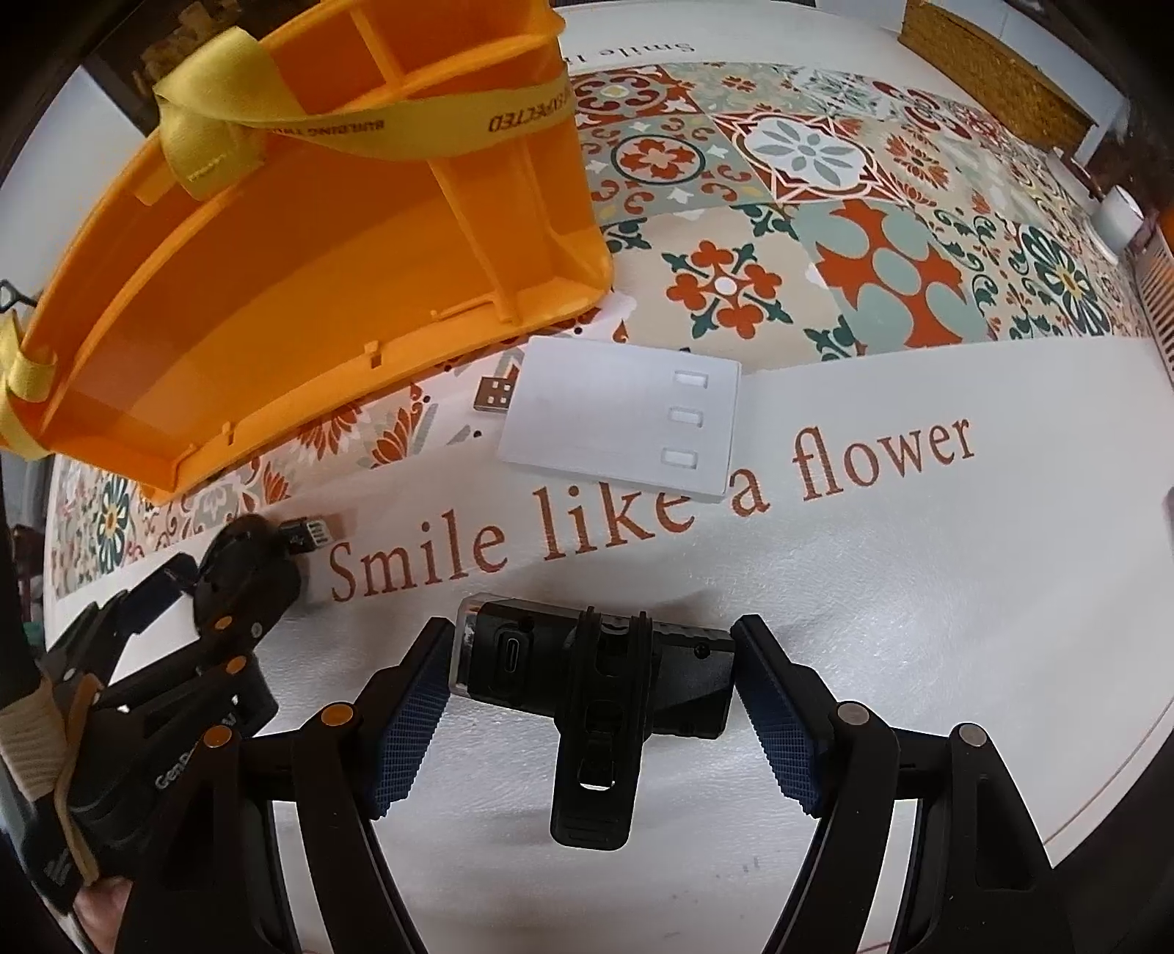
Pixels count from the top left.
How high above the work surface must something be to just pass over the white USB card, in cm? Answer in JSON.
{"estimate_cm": 1.7}

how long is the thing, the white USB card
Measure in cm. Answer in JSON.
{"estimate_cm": 7.4}

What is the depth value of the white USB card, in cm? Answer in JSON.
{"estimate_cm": 14.1}

